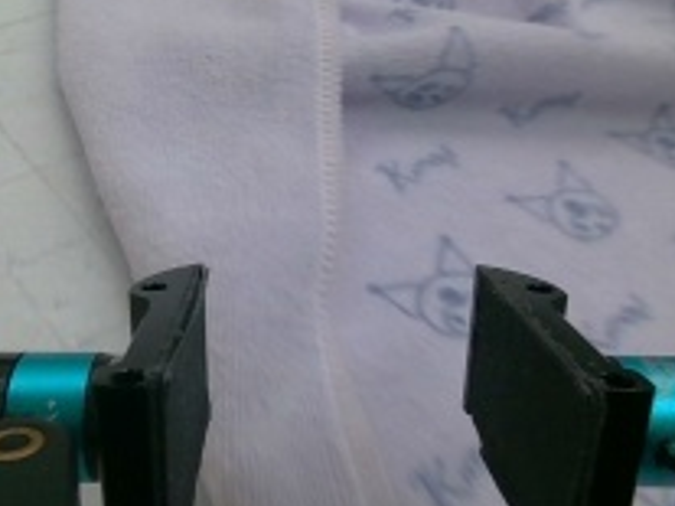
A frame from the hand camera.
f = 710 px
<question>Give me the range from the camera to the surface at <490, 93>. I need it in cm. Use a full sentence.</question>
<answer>Seen from the camera, the surface at <490, 93> lies at a depth of 20.8 centimeters.</answer>
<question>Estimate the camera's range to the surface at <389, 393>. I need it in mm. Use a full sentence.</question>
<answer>The range from the camera to the surface at <389, 393> is 123 millimeters.</answer>
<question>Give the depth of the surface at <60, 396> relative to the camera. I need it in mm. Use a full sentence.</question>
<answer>In camera coordinates, the surface at <60, 396> has a depth of 73 millimeters.</answer>
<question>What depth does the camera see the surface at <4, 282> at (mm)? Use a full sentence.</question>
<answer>Along the camera's viewing axis, the surface at <4, 282> is 139 millimeters out.</answer>
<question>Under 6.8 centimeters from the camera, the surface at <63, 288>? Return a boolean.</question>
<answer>False</answer>
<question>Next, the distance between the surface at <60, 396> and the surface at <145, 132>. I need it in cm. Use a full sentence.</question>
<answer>Measured point to point, the surface at <60, 396> and the surface at <145, 132> are 10.3 centimeters apart.</answer>
